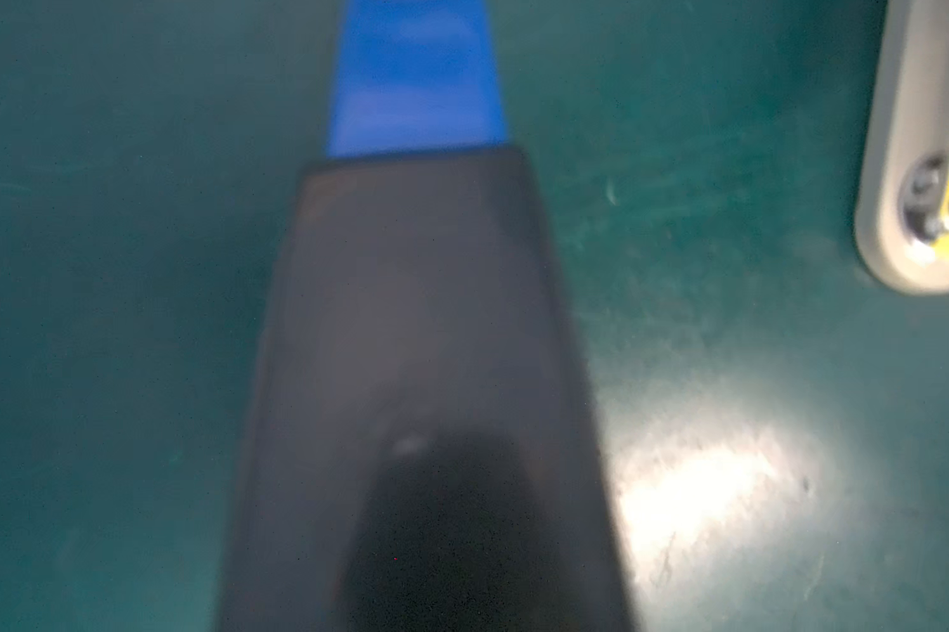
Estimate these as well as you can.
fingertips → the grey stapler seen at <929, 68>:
173 millimetres.
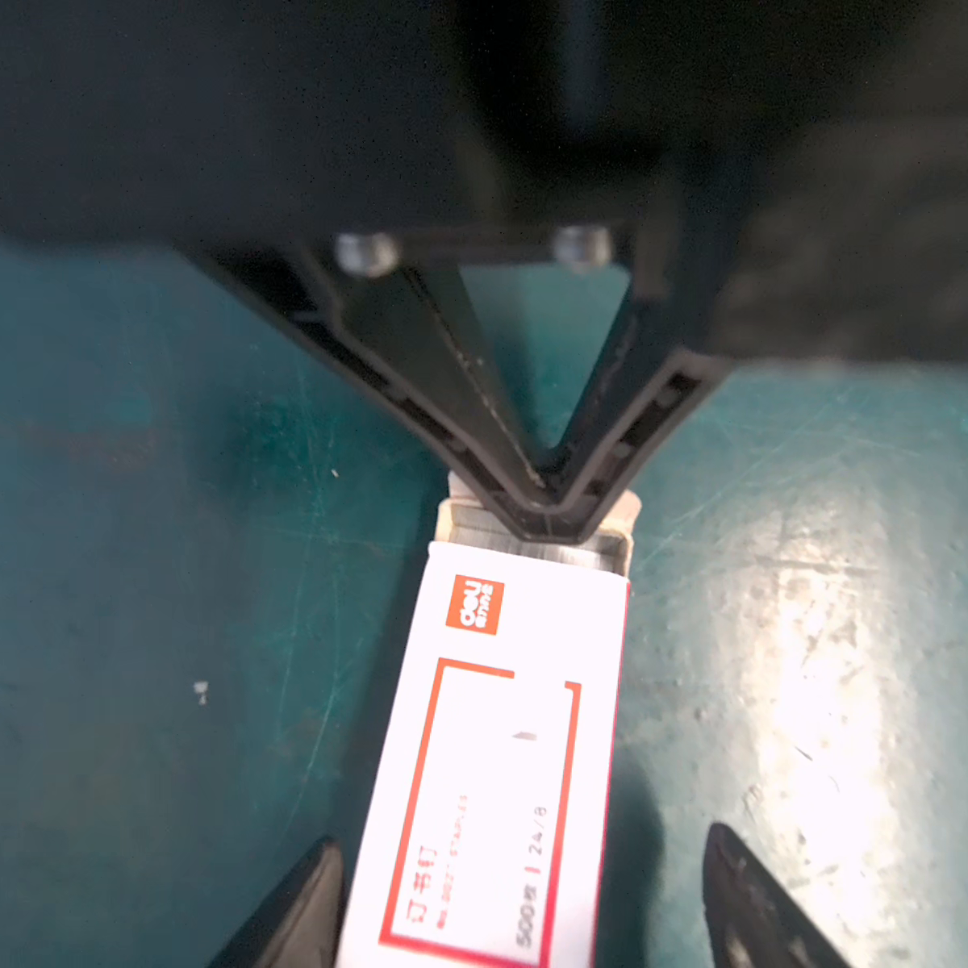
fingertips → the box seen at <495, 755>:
15 millimetres.
